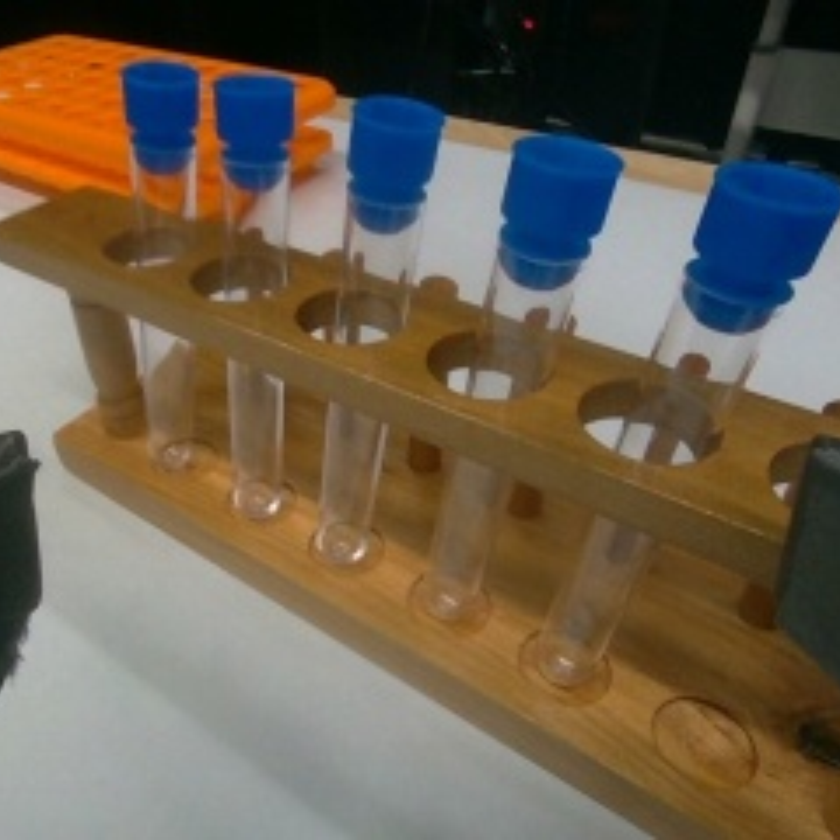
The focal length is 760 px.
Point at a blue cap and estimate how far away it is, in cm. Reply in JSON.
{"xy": [162, 82], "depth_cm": 15.1}
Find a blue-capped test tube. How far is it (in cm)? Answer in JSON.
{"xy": [775, 204], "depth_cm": 9.5}
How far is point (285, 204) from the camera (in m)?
0.16
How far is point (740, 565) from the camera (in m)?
0.11
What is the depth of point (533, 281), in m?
0.12
